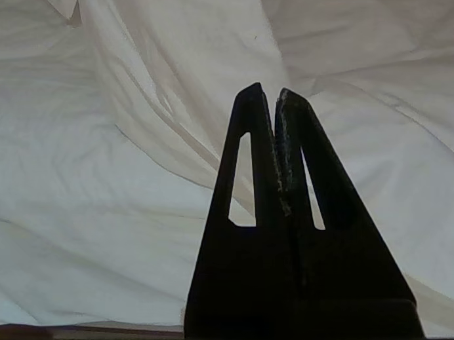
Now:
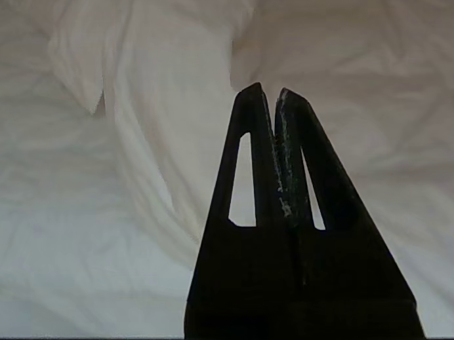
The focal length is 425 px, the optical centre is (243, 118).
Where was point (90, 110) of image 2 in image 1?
[66, 15]
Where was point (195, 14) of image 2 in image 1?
out of view
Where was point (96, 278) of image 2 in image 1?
[76, 190]
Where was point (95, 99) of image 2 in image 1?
[70, 3]
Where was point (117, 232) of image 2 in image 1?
[98, 140]
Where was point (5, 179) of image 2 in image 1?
out of view
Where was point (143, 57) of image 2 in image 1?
out of view
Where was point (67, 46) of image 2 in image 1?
out of view
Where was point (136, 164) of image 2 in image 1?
[112, 51]
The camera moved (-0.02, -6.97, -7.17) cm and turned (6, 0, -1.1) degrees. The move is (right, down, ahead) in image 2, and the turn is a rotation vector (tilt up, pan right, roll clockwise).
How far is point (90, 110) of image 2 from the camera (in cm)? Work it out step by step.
Same point in image 1: (66, 15)
Lens distortion: small
Corrected for the turn = (66, 15) rotated by (-6, 0, 1.1) degrees = (71, 58)
Disparity in y = 58 − 110 = -52 px
Pixels from centre = 58 − 118 = -60 px
Depth = (focal length × move down − pixels from centre × move ahead) / disparity = (425 × (-6.97) − (-60) × (-7.17)) / (-52) = (-2962.25 − 430.2) / (-52) = -3392.45 / (-52) = 65.2 cm
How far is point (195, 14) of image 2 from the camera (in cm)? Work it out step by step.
Same point in image 1: out of view, so can't triangulate
Depth by eye ≈ 48.4 cm
